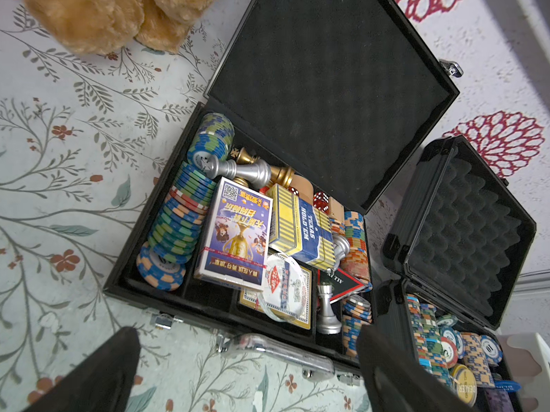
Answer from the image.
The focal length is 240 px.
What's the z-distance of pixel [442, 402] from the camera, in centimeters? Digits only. 6.5
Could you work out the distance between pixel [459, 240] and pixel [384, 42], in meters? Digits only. 0.307
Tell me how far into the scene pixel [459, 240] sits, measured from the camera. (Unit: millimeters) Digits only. 404
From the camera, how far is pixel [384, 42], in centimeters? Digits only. 29.8
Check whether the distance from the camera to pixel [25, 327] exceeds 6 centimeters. Yes.
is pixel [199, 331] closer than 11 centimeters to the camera No.
